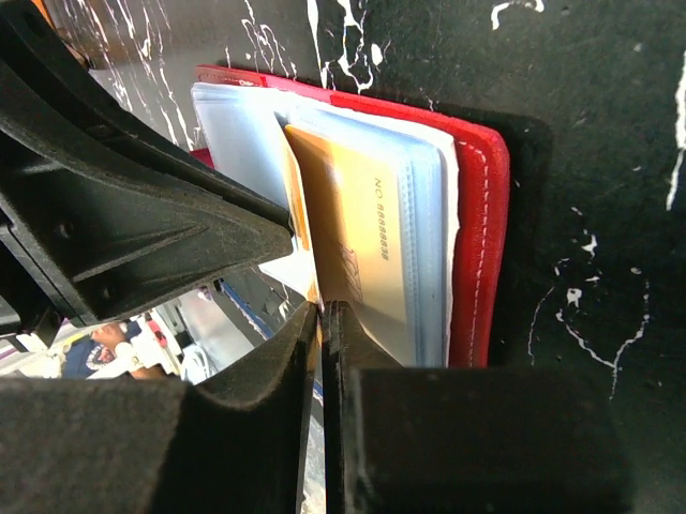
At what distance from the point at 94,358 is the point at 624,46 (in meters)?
1.685

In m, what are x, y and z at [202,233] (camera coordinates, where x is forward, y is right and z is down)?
(0.159, -0.054, -0.010)

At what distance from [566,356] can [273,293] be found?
19.8 centimetres

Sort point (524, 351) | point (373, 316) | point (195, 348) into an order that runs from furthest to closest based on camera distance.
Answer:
point (195, 348)
point (373, 316)
point (524, 351)

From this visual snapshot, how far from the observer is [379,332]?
140mm

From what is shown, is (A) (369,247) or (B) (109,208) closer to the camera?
(A) (369,247)

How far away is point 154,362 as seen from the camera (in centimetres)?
133.2

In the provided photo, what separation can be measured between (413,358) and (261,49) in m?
0.116

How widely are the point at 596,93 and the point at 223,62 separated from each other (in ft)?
0.492

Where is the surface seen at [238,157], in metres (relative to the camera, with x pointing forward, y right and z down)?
(0.179, -0.045, -0.044)

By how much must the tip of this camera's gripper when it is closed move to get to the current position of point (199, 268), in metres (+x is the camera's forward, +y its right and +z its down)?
(0.020, -0.050, -0.014)

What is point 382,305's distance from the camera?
0.429ft

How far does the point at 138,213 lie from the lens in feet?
0.485

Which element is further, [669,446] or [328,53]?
[328,53]

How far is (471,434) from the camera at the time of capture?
3.2cm

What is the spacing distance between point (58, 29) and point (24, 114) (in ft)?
1.593

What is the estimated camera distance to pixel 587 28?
65 mm

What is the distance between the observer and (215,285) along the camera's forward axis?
38.6cm

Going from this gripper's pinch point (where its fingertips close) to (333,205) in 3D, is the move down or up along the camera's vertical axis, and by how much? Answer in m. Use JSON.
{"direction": "up", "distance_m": 0.034}

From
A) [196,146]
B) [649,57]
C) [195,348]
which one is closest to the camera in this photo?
[649,57]

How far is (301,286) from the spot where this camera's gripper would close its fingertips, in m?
0.040

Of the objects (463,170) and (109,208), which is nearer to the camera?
(463,170)

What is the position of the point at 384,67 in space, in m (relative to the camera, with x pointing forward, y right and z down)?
(0.104, 0.010, -0.048)

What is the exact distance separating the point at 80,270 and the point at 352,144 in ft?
0.352

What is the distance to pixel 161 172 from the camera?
0.509 ft

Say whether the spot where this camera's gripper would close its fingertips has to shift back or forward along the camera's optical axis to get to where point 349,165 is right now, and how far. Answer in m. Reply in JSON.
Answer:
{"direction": "back", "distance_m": 0.039}

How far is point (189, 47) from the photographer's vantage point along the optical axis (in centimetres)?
19.6
